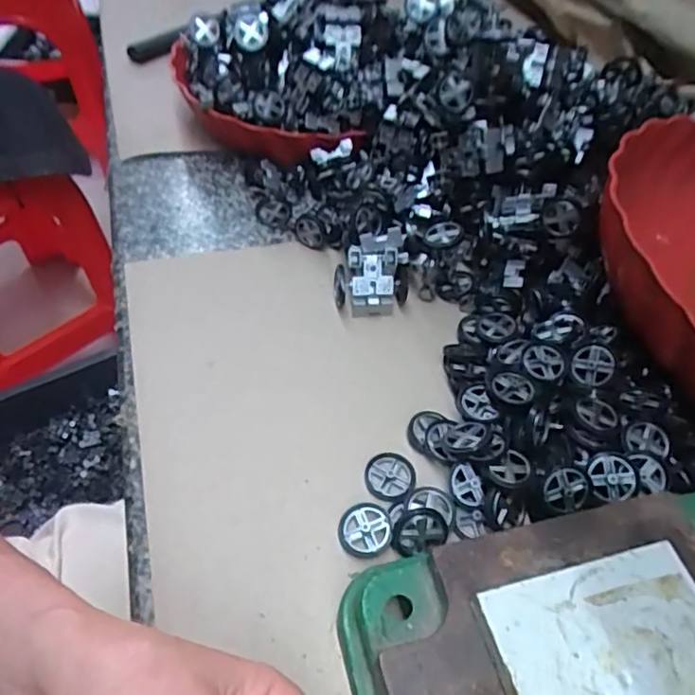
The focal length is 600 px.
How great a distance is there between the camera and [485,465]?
1.037 feet

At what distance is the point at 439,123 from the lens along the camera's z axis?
0.441 metres

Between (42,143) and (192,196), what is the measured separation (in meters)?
0.572

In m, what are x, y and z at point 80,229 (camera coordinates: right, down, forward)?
(-0.476, -0.210, 1.079)

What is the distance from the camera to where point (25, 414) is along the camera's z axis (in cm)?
111.6

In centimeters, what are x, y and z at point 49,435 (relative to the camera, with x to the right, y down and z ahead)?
(-53.8, 15.8, 109.1)

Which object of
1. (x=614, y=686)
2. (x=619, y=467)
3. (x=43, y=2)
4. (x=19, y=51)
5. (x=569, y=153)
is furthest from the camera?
(x=19, y=51)

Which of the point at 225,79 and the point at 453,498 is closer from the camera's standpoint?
the point at 453,498

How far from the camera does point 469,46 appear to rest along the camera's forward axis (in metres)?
0.420

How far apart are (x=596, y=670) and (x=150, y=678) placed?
0.537 ft

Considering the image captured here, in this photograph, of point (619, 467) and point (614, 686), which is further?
point (619, 467)

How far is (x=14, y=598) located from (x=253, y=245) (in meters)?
0.290

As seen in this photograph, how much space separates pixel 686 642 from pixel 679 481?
0.114 meters

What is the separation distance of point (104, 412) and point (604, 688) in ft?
3.469

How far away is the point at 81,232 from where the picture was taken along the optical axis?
1081 millimetres

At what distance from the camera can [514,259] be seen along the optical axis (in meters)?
0.417

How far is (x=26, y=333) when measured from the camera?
1.366 metres

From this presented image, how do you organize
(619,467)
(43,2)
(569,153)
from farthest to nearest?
(43,2) > (569,153) > (619,467)

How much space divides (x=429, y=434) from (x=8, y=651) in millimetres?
221

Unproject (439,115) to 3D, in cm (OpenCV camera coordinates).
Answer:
(6.7, -16.8, 43.6)

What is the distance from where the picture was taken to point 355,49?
0.475m

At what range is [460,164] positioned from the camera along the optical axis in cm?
42.1

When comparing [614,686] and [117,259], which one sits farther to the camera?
[117,259]
